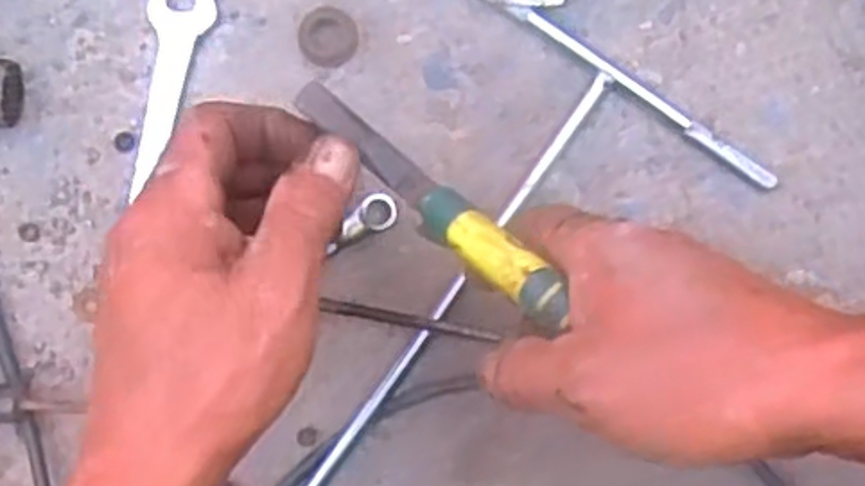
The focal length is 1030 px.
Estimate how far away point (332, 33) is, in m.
0.45
